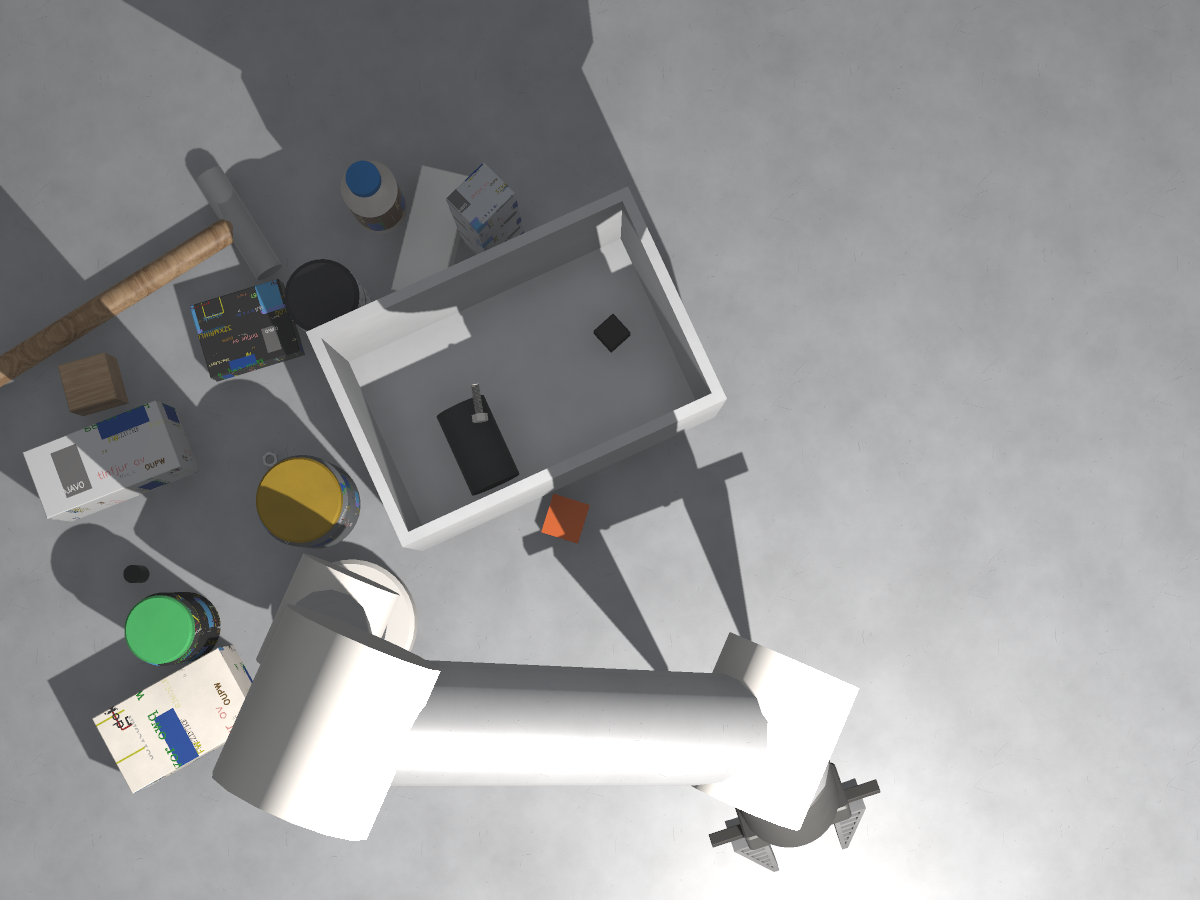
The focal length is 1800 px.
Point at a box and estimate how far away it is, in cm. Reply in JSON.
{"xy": [110, 461], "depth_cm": 160.9}
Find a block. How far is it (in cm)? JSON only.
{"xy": [429, 229], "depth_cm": 166.7}
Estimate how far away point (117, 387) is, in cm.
166.2
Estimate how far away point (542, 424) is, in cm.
168.5
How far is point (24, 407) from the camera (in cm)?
169.0
